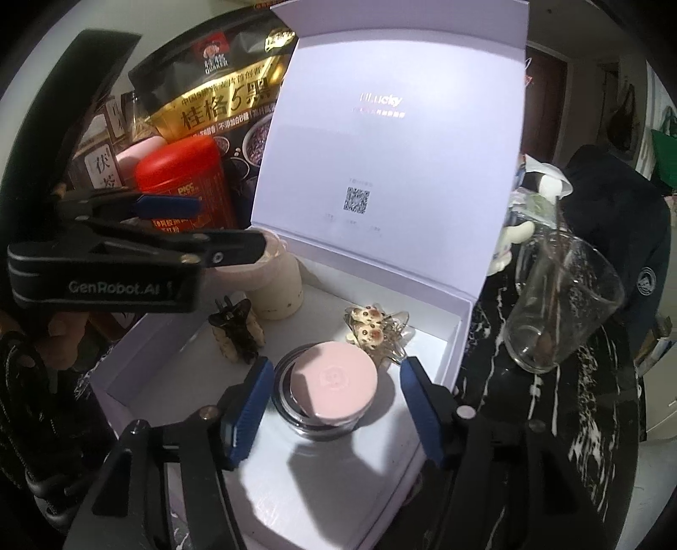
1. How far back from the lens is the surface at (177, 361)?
Somewhere near 207 mm.
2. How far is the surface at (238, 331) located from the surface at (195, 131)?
roughly 261 mm
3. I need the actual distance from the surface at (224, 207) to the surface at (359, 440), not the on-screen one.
It's about 269 mm.
